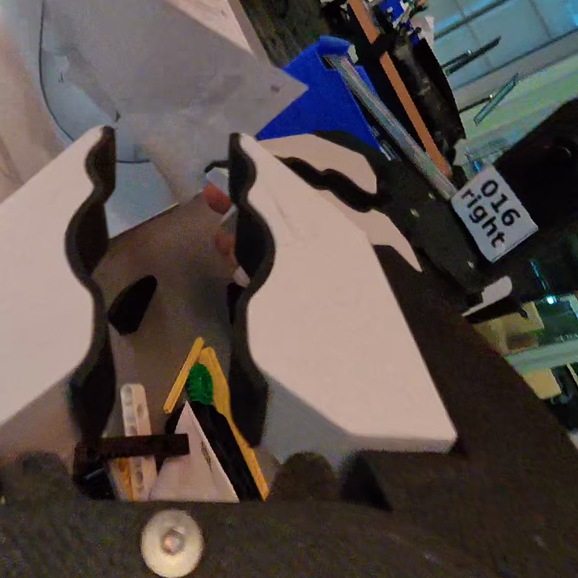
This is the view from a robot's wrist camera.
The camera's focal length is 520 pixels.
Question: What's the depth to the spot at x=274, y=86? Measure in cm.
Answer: It's roughly 15.4 cm from the lens.

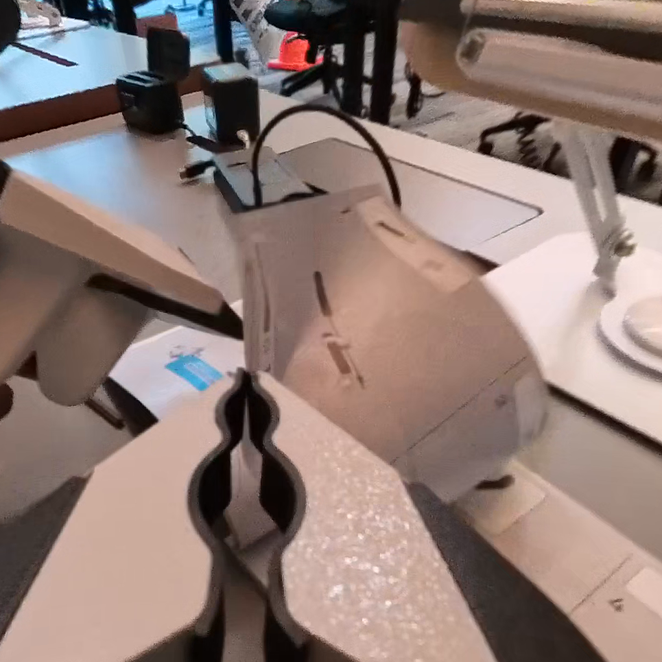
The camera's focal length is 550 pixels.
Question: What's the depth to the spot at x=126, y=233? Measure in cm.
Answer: It's roughly 14.9 cm from the lens.

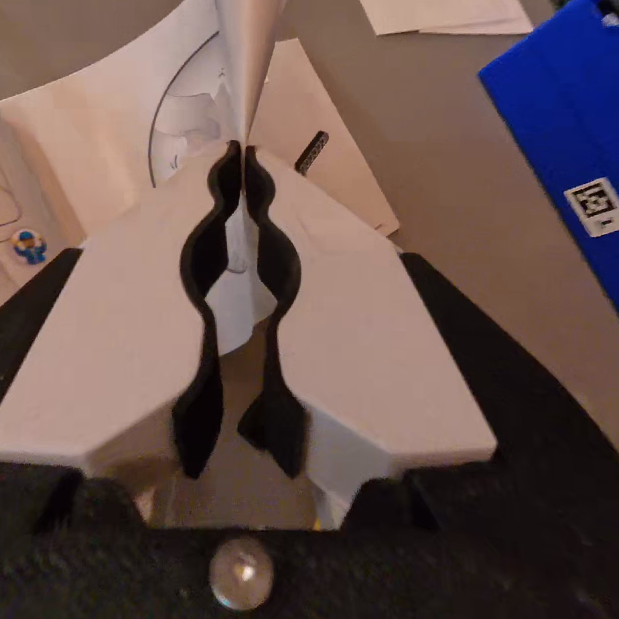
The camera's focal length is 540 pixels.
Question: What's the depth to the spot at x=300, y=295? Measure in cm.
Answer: It's roughly 8.8 cm from the lens.

